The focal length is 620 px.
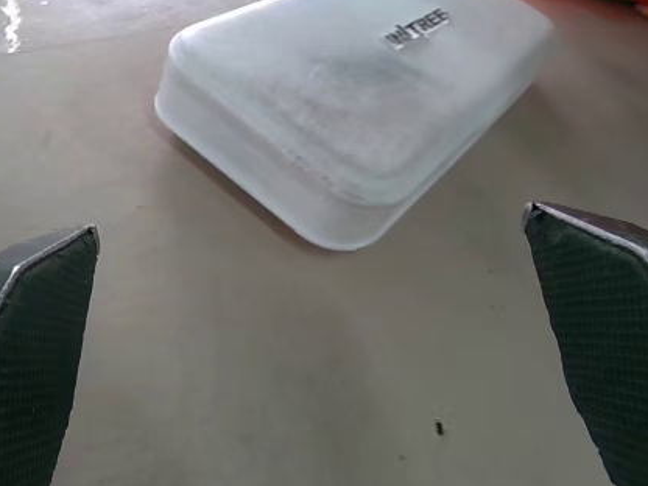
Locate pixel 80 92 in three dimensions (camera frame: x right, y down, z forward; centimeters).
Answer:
(-7.7, -4.8, 18.5)

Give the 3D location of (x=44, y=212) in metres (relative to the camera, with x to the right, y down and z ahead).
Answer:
(-0.072, -0.008, 0.151)

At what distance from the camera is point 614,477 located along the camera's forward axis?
0.08 metres

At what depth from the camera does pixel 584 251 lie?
88mm

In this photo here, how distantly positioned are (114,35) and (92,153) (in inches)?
2.52

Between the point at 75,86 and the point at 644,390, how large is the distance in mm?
173

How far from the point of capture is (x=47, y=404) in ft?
0.25

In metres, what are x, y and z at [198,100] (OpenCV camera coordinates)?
(-0.036, -0.040, 0.170)

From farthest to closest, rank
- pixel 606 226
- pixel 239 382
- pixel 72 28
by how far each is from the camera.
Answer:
pixel 72 28, pixel 239 382, pixel 606 226

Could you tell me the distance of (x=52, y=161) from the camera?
16.3cm

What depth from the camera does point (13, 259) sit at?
0.246ft

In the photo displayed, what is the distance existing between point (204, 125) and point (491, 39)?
12.7cm

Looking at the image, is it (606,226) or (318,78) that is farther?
(318,78)

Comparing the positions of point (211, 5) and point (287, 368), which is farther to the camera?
point (211, 5)

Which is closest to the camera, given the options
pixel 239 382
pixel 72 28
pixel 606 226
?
pixel 606 226

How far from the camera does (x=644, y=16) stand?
42.9 cm

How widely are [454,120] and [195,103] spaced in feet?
0.26

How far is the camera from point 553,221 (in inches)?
3.75

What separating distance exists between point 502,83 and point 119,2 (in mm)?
146

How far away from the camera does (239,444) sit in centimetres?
13.2

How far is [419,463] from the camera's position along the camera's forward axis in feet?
0.47

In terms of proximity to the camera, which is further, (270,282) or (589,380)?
(270,282)

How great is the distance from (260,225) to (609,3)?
358 mm
